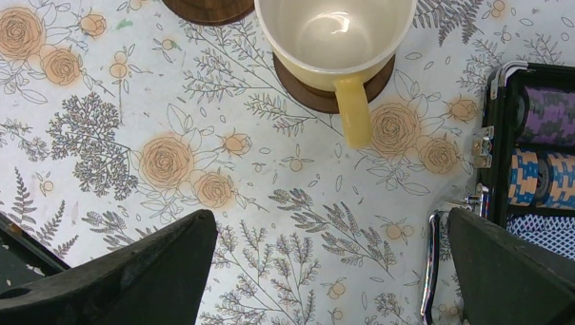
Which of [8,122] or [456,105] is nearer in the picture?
[456,105]

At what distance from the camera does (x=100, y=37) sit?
0.326 m

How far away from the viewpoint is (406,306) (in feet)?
1.001

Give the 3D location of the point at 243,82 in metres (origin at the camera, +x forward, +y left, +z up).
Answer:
(0.316, 0.032, 0.060)

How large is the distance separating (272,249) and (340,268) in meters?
0.053

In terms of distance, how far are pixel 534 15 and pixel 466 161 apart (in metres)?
0.123

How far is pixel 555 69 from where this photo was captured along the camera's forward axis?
25.8cm

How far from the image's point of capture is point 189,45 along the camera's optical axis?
319mm

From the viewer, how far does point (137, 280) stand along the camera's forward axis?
95 mm

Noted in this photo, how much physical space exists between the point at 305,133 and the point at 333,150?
2.5 cm

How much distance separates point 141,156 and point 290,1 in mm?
163

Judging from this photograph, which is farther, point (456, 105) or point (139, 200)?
point (139, 200)

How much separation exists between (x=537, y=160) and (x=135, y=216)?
11.51 inches

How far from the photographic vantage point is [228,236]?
31.8 centimetres

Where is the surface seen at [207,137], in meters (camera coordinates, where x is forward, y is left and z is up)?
(0.319, 0.059, 0.019)

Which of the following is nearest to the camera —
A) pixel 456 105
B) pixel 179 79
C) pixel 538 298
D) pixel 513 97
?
pixel 538 298

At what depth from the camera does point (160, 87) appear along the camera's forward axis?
32.2 cm

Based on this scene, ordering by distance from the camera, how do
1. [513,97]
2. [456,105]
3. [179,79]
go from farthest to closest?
[179,79], [456,105], [513,97]

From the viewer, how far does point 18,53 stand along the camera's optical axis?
1.089 ft

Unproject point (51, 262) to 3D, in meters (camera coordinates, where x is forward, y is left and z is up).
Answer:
(0.331, 0.178, -0.077)

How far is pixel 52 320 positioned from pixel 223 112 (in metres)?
0.257

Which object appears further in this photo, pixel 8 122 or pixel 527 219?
pixel 8 122

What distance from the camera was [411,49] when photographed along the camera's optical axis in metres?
0.303
